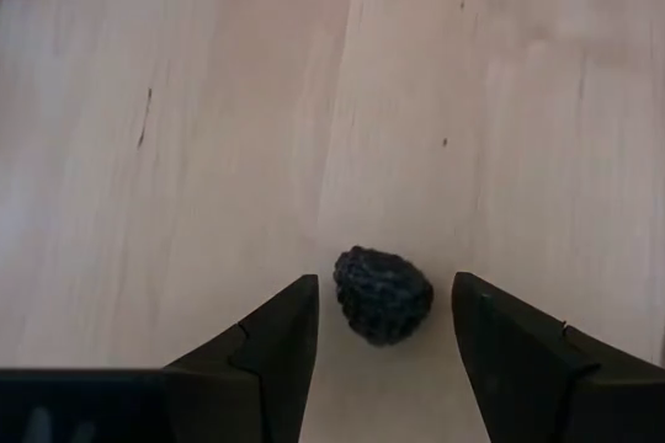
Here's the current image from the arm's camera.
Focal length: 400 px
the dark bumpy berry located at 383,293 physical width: 1.1 in
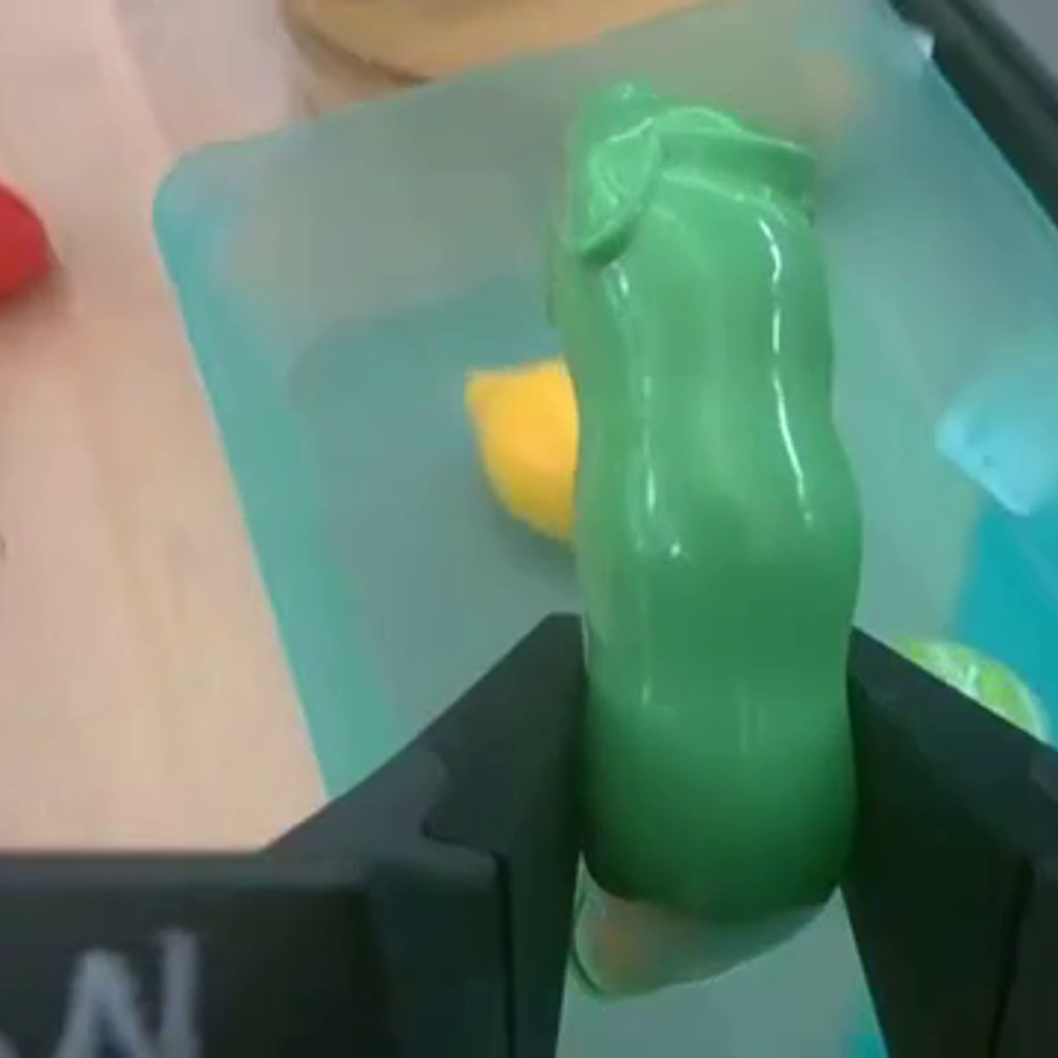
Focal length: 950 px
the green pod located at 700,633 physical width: 1.0 in
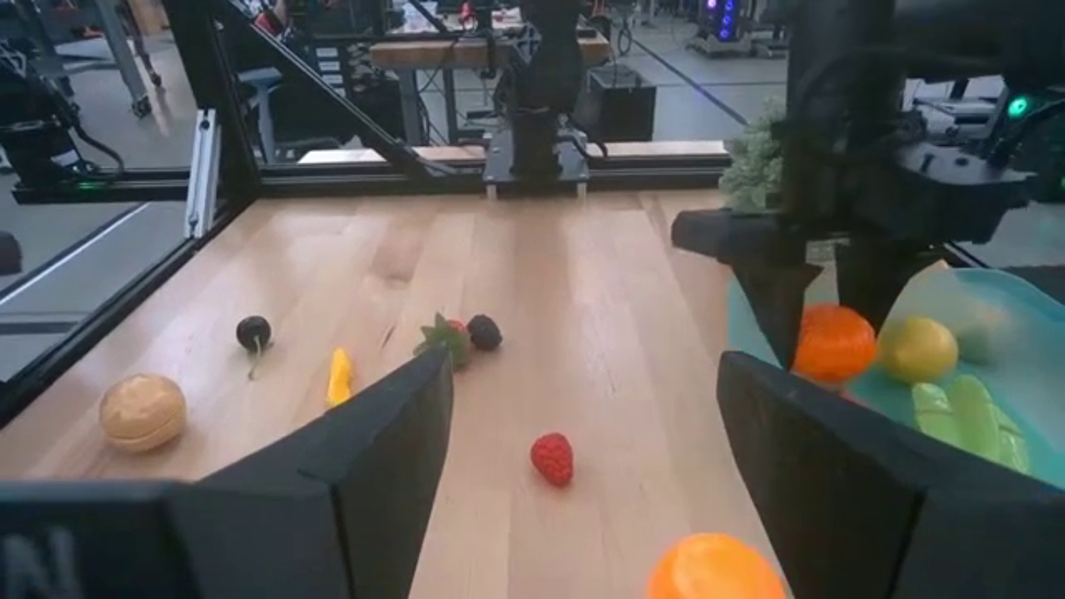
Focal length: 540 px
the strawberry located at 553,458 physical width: 1.0 in
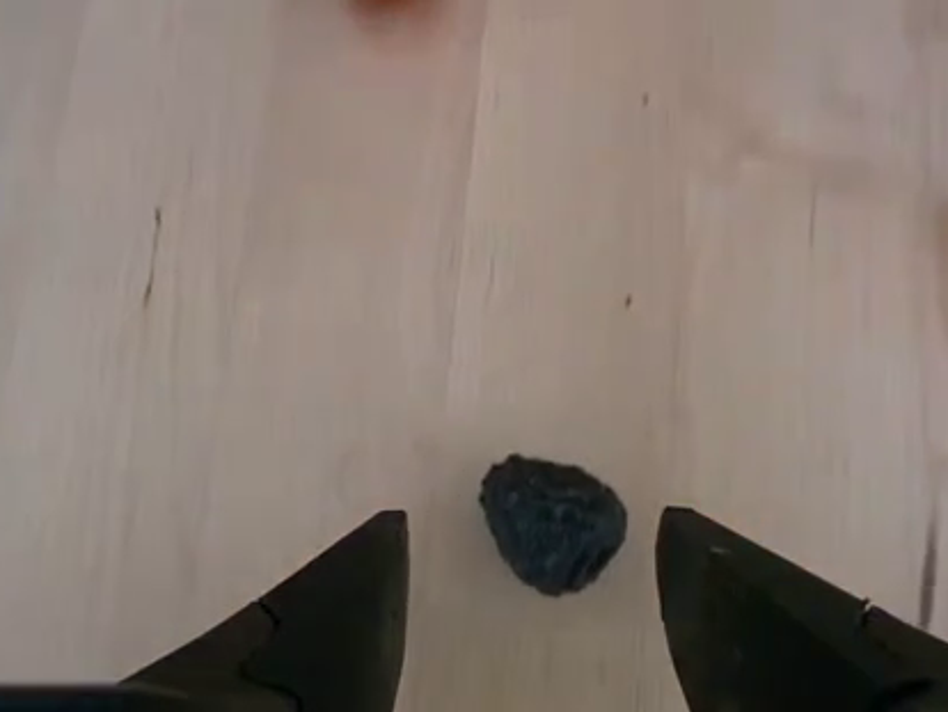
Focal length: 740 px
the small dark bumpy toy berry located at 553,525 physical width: 1.1 in
